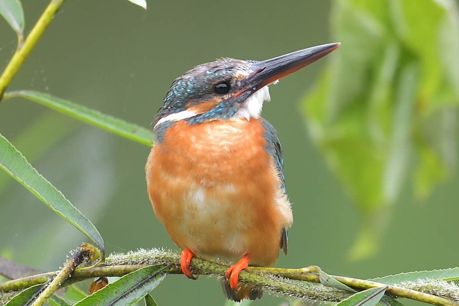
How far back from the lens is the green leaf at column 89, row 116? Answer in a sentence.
That's 13.8 inches.
